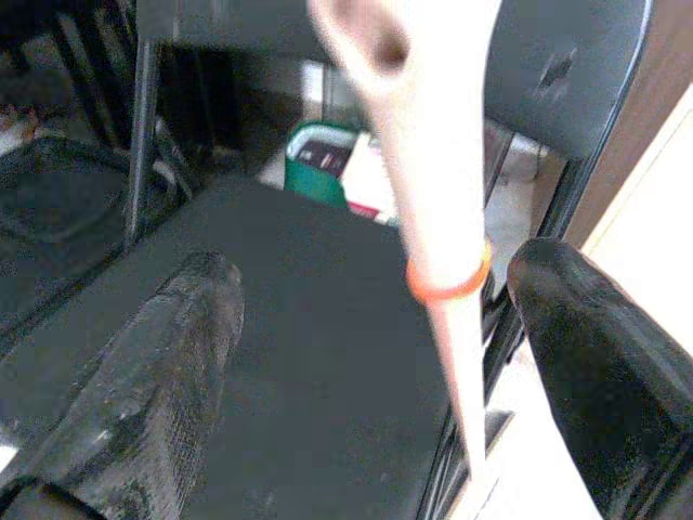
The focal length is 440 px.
> What's the 3D distance the spot at pixel (592,115) to the spot at pixel (356,417)? Reply in plain English.
Approximately 29.1 cm.
> How far away from the viewer does the spot at pixel (356,417) sit? Reply in plain English.
I'd say 35.9 cm.
> Could you work out the distance between the spot at pixel (34,168) and the spot at pixel (317,490)? Reply in plain English.
Somewhere around 87.8 cm.
> Which is closest to the camera between the spot at pixel (34,168) and the spot at pixel (433,207)? Reply in plain English.
The spot at pixel (433,207) is closer.
> Camera distance of the spot at pixel (317,490)? Reply in plain English.
Looks like 32.0 cm.
> Distance of the spot at pixel (447,270) relative to the spot at pixel (453,152)? Reply in plain English.
Looks like 3.7 cm.
